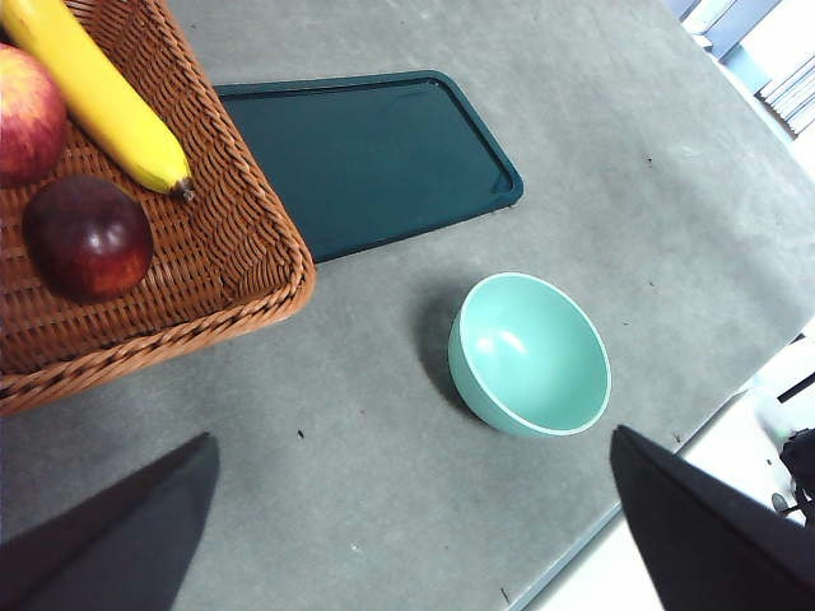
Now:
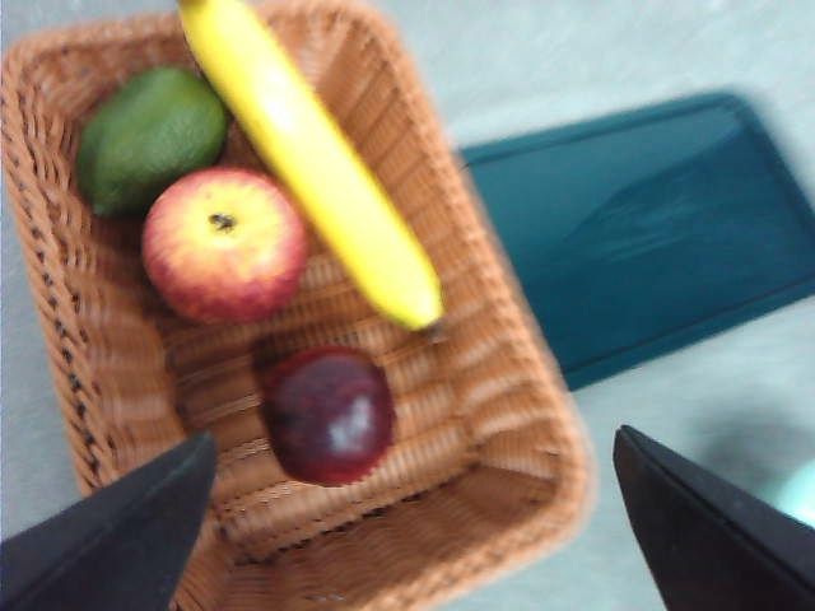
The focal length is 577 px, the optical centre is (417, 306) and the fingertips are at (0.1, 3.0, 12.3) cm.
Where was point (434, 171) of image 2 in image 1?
[185, 68]
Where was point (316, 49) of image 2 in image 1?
out of view
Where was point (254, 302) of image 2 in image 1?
[16, 140]
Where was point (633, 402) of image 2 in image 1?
[366, 271]
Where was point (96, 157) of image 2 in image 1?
out of view
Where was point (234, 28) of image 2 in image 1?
out of view
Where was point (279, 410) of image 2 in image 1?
[35, 213]
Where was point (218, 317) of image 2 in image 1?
out of view
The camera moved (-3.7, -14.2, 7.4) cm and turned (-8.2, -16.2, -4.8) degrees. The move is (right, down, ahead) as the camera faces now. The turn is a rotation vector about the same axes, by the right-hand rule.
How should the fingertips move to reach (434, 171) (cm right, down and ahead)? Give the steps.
In image 1: (185, 68)
Lens distortion: small
Without the rotation = (185, 68) rotated by (8.2, 16.2, 4.8) degrees = (373, -28)
Parallax in y = -28 - 171 = -199 px
Pixels from centre = -28 - 306 = -334 px
Depth = (focal length × move down - pixels from centre × move ahead) / parallax = (577 × (-14.2) - (-334) × 7.4) / (-199) = (-8193.4 - (-2471.6)) / (-199) = -5721.8 / (-199) = 28.8 cm
Right of the camera = (x - centre x) × depth / focal length = (434 - 417) × 28.8 / 577 = 0.8 cm
Down from the camera = (y - centre y) × depth / focal length = (171 - 306) × 28.8 / 577 = -6.7 cm
Offset = (right, down, depth) - fingertips = (0.8, -6.7, 28.8) - (0.1, 3.0, 12.3) = (0.7, -9.7, 16.5) cm
Would closing now pinch that exact spot? no
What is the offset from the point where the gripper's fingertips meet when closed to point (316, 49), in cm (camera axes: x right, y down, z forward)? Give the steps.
In image 1: out of view, so can't triangulate
Depth ≈ 31.9 cm
Right of the camera = (x - centre x) × depth / focal length = (316 - 417) × 31.9 / 577 = -5.6 cm
Down from the camera = (y - centre y) × depth / focal length = (49 - 306) × 31.9 / 577 = -14.2 cm
Offset = (right, down, depth) - fingertips = (-5.6, -14.2, 31.9) - (0.1, 3.0, 12.3) = (-5.7, -17.2, 19.6) cm
Would closing now pinch that exact spot? no
